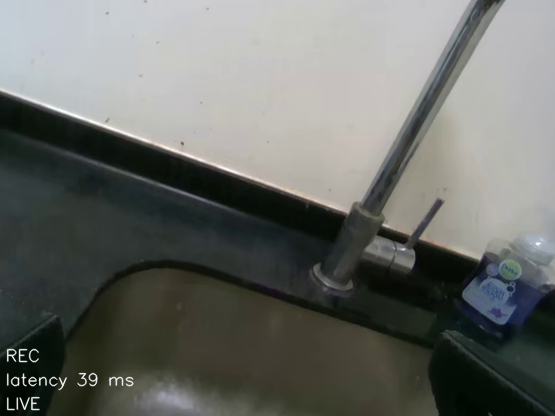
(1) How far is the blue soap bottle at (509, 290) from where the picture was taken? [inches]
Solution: 18.3
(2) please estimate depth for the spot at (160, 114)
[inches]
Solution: 18.9
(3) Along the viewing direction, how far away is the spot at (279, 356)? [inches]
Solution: 14.6
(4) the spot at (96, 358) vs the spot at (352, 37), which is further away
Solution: spot at (352, 37)
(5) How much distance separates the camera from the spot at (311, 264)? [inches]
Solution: 18.3
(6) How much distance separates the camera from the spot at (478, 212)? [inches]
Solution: 20.6
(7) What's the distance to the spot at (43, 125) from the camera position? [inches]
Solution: 18.6
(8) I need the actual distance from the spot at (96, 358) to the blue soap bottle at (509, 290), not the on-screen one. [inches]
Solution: 17.8
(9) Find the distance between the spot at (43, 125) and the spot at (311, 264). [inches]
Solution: 15.3
